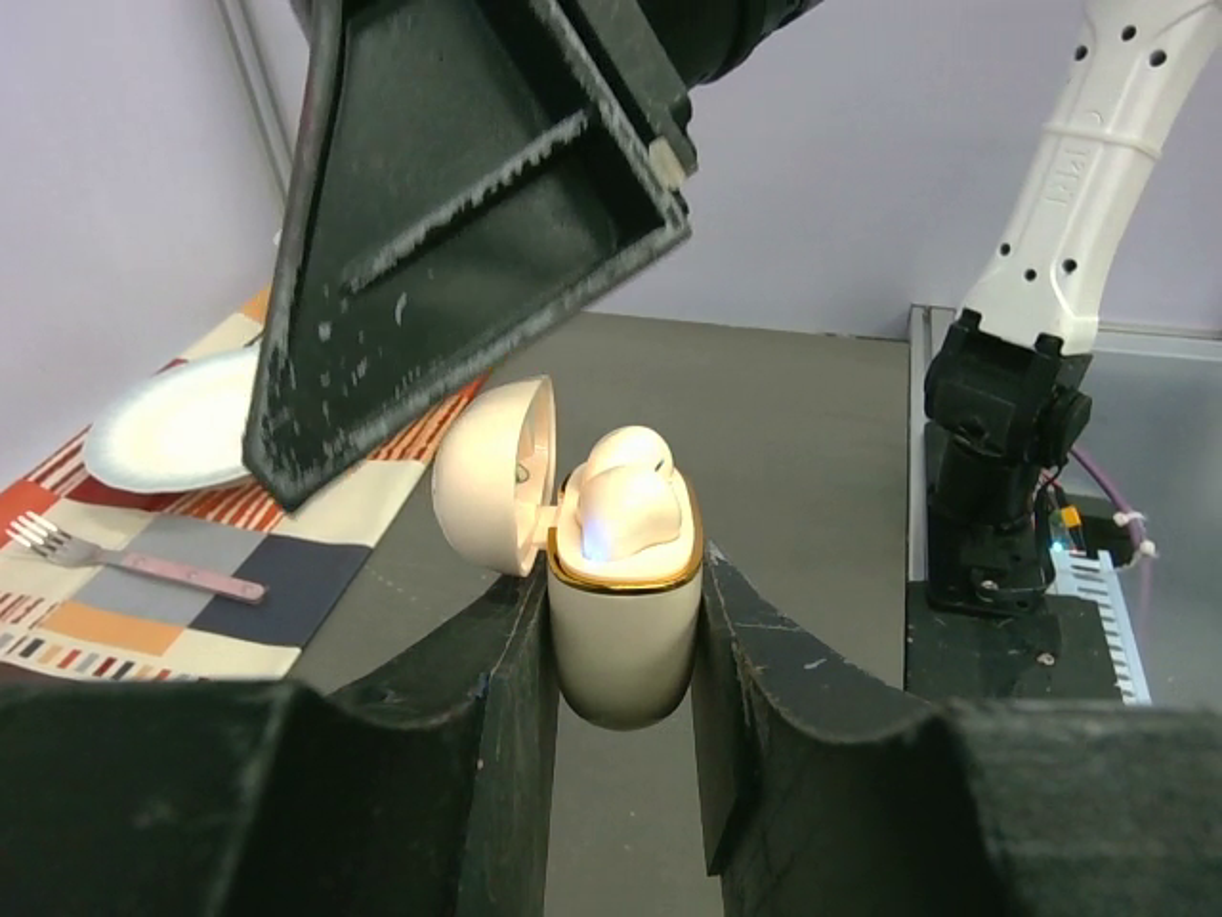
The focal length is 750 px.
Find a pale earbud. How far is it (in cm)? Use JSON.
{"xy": [631, 511], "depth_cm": 10.6}
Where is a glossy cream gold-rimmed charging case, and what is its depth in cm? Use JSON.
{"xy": [621, 612], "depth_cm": 10.3}
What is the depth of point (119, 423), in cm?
62.0
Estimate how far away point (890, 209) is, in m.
0.715
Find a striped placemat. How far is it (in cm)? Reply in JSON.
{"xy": [111, 625], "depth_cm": 49.3}
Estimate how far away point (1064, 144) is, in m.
0.389
